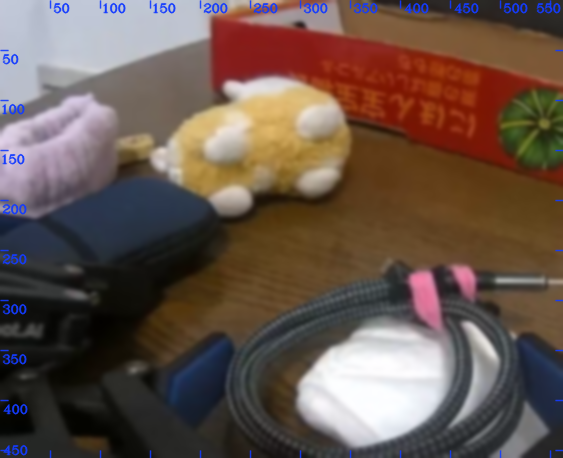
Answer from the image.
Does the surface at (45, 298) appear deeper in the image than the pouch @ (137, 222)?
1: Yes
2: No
2
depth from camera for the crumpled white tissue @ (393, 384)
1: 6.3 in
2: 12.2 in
1
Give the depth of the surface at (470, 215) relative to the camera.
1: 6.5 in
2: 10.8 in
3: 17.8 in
2
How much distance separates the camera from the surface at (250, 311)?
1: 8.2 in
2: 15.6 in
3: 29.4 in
1
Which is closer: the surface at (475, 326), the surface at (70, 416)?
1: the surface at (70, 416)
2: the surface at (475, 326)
1
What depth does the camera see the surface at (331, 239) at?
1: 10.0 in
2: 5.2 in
1
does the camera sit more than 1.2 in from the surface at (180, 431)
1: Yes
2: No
1
